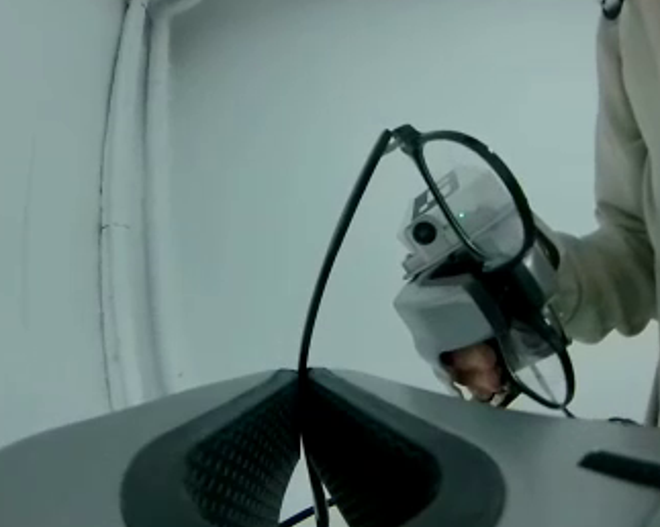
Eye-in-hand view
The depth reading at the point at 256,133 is 1.105 metres.
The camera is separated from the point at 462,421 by 0.072 metres.
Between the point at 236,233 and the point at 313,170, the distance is 0.361 metres.
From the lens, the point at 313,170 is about 1.072 metres away.
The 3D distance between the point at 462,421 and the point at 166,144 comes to 1.327 metres.
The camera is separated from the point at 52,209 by 0.609 metres.
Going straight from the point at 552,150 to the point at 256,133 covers 1.170 metres.
